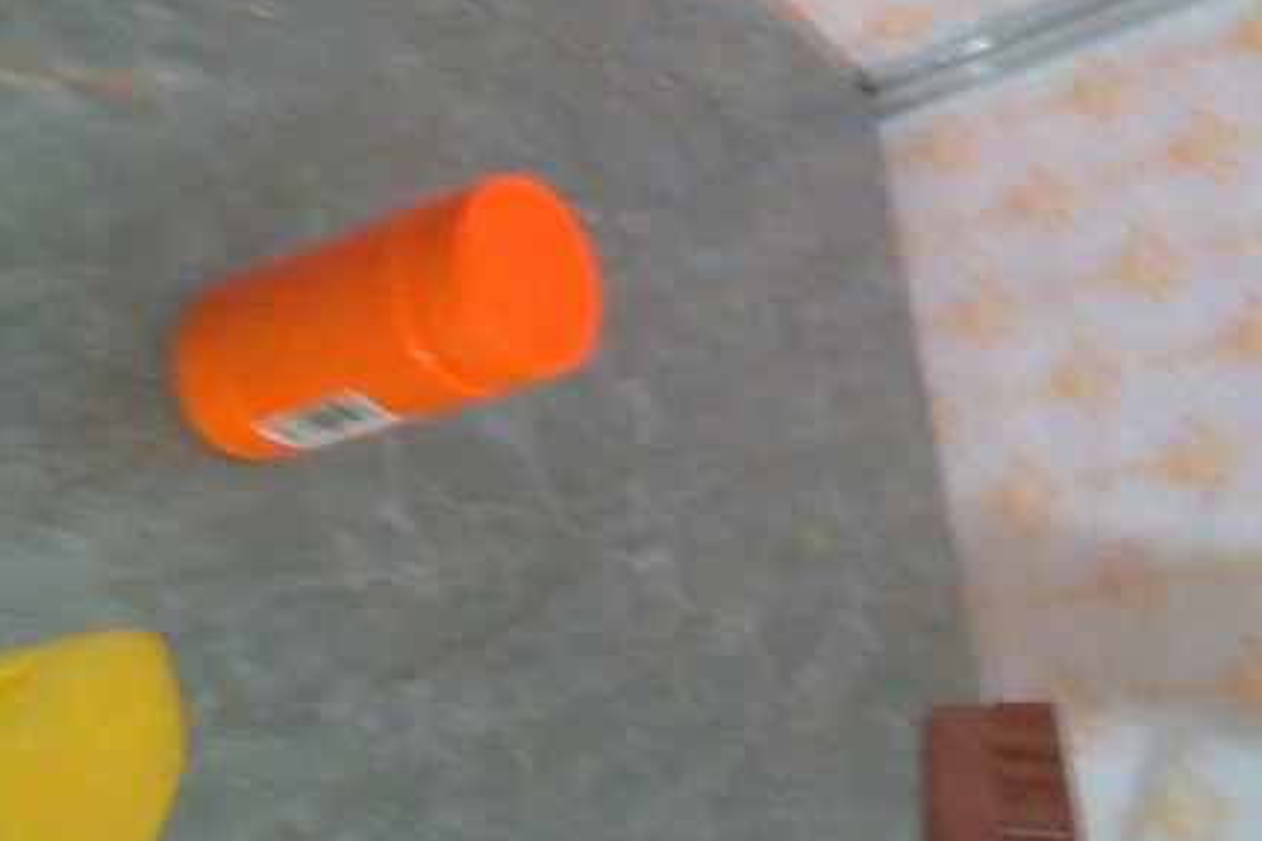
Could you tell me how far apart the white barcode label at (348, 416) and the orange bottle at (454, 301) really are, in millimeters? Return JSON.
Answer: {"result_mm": 54}
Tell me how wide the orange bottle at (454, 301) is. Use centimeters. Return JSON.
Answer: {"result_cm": 4.9}
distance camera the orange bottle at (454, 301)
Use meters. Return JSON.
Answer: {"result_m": 0.264}
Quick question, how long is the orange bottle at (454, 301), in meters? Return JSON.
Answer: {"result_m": 0.117}
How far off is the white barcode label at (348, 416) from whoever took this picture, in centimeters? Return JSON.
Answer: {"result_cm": 29.3}
